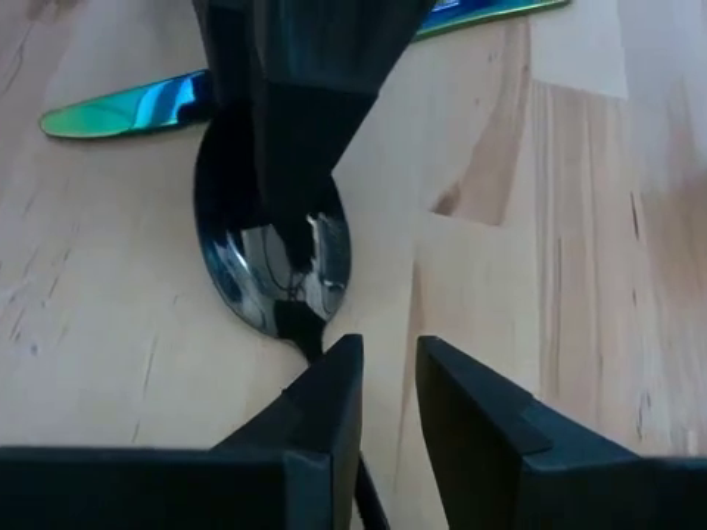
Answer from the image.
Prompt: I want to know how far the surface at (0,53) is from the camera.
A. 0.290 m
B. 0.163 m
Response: B

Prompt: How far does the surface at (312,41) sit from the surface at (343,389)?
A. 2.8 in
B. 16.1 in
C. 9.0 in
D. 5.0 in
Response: A

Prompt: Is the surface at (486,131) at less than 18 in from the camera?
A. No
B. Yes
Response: B

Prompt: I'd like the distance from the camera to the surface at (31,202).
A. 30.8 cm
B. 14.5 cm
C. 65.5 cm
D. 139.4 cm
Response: B

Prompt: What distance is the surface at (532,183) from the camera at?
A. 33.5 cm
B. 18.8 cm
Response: B

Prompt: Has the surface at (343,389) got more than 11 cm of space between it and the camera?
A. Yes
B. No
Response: B

